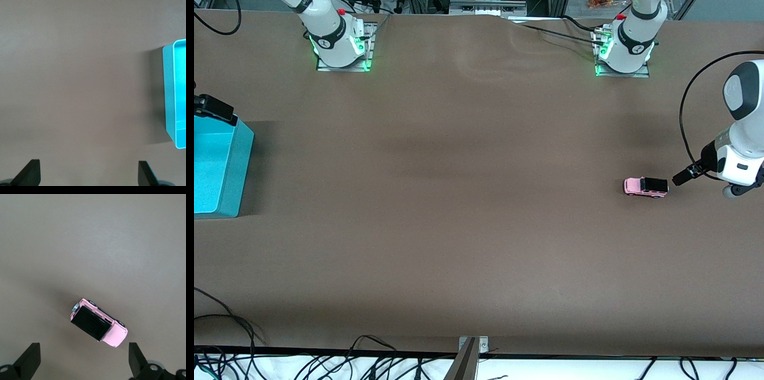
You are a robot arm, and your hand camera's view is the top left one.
The axial distance from the jaws to the bin at column 170, row 106 is 37.3 centimetres.
To bring the tool in line with the bin at column 170, row 106, nudge it right.
